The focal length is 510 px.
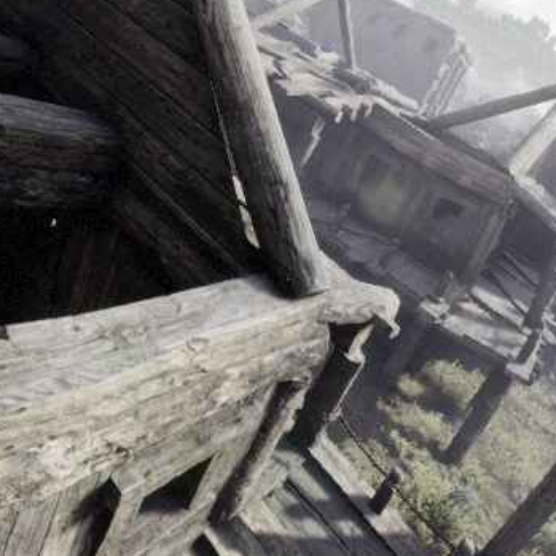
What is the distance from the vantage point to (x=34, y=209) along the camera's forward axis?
4671 millimetres

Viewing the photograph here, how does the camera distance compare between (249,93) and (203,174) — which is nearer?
(249,93)

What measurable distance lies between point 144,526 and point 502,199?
1132 centimetres

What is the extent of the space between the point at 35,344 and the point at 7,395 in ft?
1.02

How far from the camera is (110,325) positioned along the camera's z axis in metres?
2.79

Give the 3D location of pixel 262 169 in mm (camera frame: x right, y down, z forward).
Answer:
(-108, -830, 3835)

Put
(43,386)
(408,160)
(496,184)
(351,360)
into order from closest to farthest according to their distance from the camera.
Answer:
1. (43,386)
2. (351,360)
3. (496,184)
4. (408,160)

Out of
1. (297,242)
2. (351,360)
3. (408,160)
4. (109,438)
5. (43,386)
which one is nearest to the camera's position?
(43,386)

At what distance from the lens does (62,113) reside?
4669mm

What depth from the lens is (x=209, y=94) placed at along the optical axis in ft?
13.9

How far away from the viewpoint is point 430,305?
11.5 meters

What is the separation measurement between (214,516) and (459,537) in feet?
18.1

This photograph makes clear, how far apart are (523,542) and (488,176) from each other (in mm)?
8700

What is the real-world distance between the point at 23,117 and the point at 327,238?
29.7 ft

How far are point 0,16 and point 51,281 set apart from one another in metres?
3.08

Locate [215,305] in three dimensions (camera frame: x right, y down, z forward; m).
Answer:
(-0.38, 0.16, 3.34)

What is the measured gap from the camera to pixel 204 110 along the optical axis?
168 inches

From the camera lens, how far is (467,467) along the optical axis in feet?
39.0

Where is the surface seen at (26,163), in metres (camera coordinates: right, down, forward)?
(-2.06, -0.97, 4.37)

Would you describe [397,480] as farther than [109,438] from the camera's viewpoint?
Yes

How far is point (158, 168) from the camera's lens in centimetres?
464

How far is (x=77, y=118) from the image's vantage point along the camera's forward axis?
472cm
